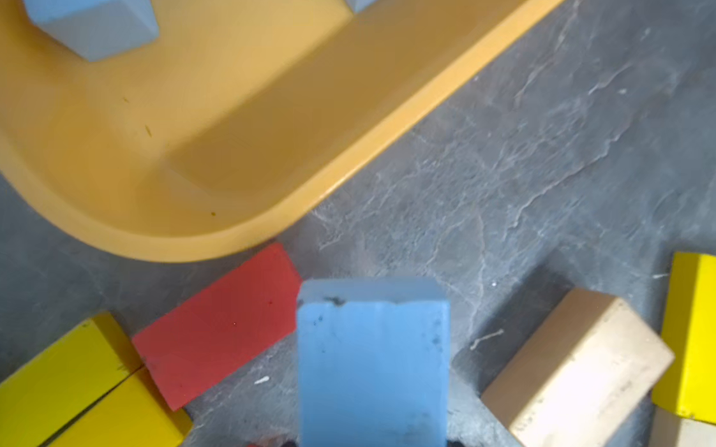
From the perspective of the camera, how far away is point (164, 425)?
156mm

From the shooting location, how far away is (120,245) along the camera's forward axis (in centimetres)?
10.5

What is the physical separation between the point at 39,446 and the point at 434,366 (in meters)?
0.156

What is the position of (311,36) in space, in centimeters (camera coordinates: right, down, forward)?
(-1.8, -7.1, 17.0)

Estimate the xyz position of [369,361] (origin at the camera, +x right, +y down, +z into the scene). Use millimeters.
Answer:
(2, 24, 80)

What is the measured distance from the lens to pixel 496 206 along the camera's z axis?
17.6cm

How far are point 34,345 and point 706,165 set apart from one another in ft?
0.929

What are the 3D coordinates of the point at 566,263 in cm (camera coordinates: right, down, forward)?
(8.8, 1.5, 17.8)

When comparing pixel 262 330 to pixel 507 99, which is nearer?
pixel 262 330

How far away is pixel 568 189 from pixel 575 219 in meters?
0.012

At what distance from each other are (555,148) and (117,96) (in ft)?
0.583

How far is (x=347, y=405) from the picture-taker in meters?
0.081

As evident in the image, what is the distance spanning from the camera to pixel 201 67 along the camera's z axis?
168mm

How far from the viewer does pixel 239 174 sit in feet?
0.550

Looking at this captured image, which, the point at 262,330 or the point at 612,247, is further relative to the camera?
the point at 612,247

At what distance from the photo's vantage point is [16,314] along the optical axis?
16.7 cm

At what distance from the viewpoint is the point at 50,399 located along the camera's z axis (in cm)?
15.5

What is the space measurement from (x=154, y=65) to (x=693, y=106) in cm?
22.8

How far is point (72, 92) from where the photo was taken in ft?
0.529

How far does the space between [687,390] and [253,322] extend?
0.168 metres
